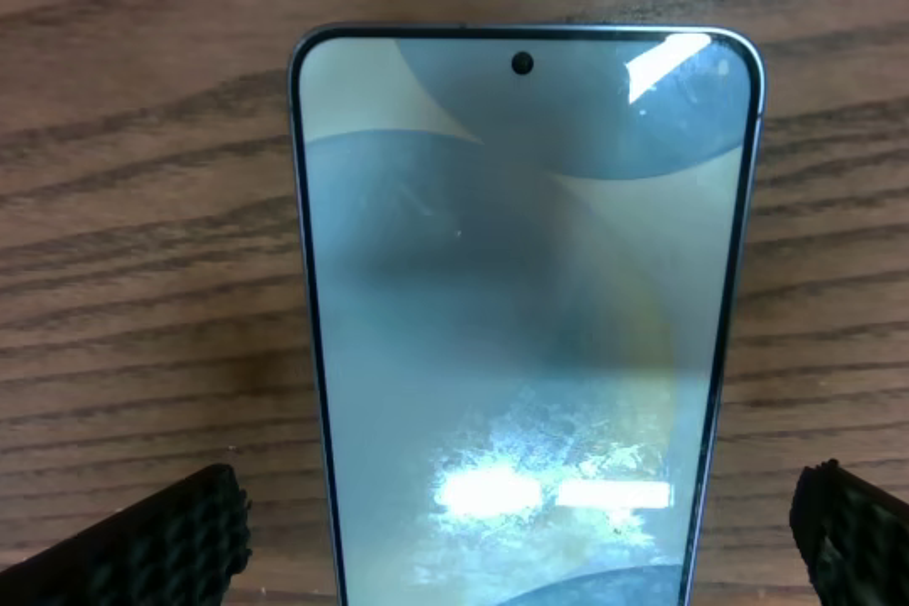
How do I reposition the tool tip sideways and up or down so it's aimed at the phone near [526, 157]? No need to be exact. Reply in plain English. To center the phone on the tool axis, the gripper moves 0 cm to the right and 5 cm up.
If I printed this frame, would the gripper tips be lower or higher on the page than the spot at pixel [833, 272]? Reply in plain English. In the frame, the gripper tips appear lower than the spot at pixel [833, 272].
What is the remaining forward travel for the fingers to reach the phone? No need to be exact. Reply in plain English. The phone lies ahead of the gripper tips, along the gripper axis, by 2 cm.
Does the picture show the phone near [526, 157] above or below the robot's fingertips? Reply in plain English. The phone near [526, 157] appears above the robot's fingertips in the picture.
